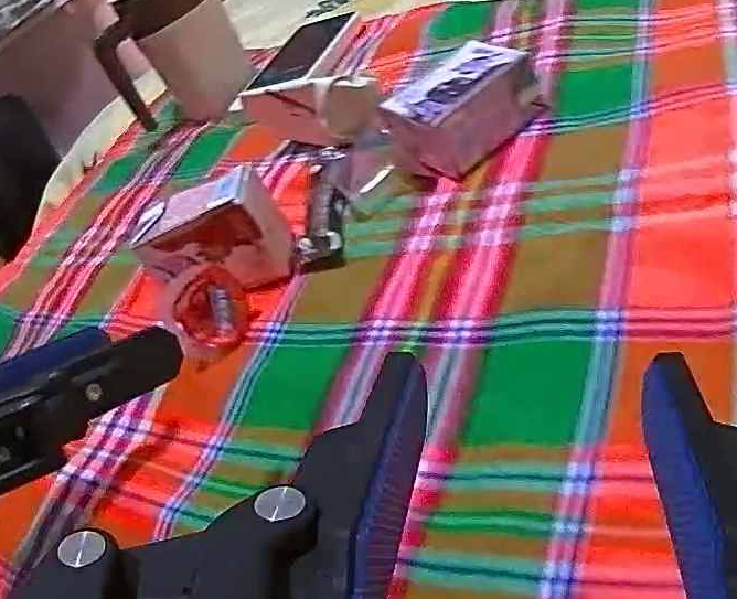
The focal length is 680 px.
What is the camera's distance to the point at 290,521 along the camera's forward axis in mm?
82

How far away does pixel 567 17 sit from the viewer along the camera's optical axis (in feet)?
1.289

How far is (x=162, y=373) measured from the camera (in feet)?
0.726

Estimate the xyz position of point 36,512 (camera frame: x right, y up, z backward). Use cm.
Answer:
(-17.0, -10.8, -30.1)

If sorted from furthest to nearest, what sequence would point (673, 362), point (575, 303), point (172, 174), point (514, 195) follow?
point (172, 174) → point (514, 195) → point (575, 303) → point (673, 362)

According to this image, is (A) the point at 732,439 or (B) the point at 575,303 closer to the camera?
(A) the point at 732,439

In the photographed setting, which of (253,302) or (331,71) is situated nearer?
(253,302)

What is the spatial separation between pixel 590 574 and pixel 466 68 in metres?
0.267

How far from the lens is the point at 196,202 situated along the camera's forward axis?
1.093 ft

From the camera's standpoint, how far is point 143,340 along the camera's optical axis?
217mm

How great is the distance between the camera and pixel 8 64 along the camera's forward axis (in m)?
1.173

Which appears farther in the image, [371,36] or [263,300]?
[371,36]

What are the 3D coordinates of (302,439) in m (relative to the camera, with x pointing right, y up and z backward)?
(-0.028, -0.056, -0.270)

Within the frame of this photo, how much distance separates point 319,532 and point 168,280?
0.286 meters

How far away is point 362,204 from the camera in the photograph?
0.364m

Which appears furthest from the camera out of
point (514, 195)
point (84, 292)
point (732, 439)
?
point (84, 292)

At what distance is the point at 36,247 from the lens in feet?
1.706

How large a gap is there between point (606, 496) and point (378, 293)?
0.485 ft

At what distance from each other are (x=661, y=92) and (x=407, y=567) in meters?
0.259

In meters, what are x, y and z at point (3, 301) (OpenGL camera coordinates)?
(-0.288, -0.011, -0.479)

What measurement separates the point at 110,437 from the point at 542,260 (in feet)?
0.744

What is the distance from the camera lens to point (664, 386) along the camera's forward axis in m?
0.104

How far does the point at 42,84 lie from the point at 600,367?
4.245 feet
